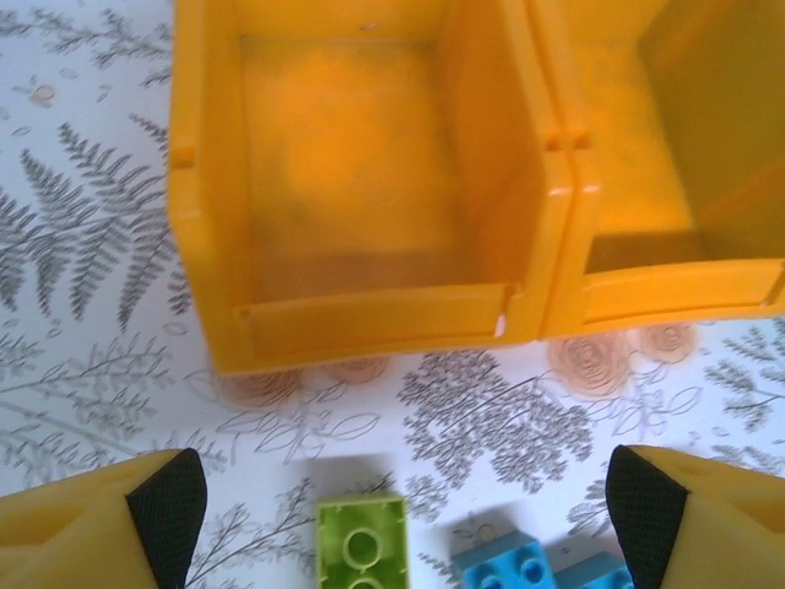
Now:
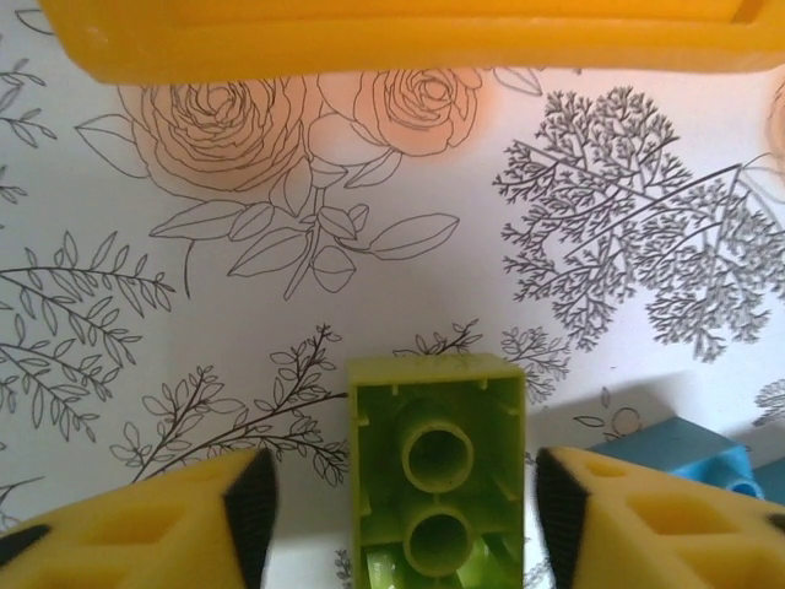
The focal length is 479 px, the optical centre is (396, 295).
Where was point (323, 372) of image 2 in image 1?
[304, 505]
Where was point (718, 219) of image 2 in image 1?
[527, 407]
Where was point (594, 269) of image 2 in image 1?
[457, 440]
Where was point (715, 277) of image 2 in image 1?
[530, 442]
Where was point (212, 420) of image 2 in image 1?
[242, 536]
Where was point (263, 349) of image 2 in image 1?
[272, 493]
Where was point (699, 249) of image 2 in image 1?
[519, 425]
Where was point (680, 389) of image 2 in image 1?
[518, 512]
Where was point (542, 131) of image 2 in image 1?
[422, 367]
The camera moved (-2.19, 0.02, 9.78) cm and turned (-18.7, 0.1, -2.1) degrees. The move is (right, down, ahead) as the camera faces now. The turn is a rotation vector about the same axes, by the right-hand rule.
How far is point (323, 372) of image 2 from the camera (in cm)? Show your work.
In image 1: (304, 505)
Lens distortion: small
Without the rotation = (304, 505) rotated by (18.7, -0.1, 2.1) degrees = (306, 334)
Disparity in y = 334 - 372 = -38 px
Pixels from centre = 334 - 295 = 39 px
Depth = (focal length * move down - pixels from centre * move ahead) / disparity = (479 * 0.02 - 39 * 9.78) / (-38) = (9.58 - 381.42) / (-38) = -371.84 / (-38) = 9.8 cm
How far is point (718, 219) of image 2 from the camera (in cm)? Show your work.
In image 1: (527, 407)
Lens distortion: small
Without the rotation = (527, 407) rotated by (18.7, -0.1, 2.1) degrees = (522, 253)
Disparity in x = 522 - 718 = -196 px
Pixels from centre = 522 - 396 = 126 px
Depth = (focal length * move right - pixels from centre * move ahead) / disparity = (479 * (-2.19) - 126 * 9.78) / (-196) = (-1049.01 - 1232.28) / (-196) = -2281.29 / (-196) = 11.6 cm
